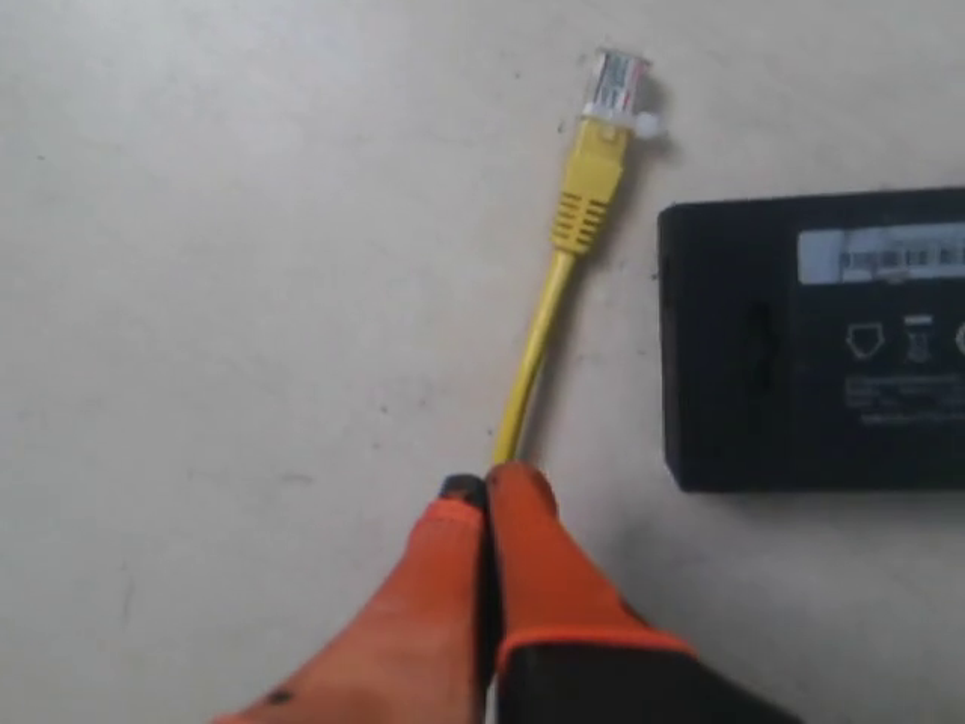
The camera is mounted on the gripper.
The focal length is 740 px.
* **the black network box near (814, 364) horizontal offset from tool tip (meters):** right: 0.06
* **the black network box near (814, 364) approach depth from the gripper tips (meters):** 0.02
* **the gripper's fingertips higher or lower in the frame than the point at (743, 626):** higher
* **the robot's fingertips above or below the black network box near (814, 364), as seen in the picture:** below
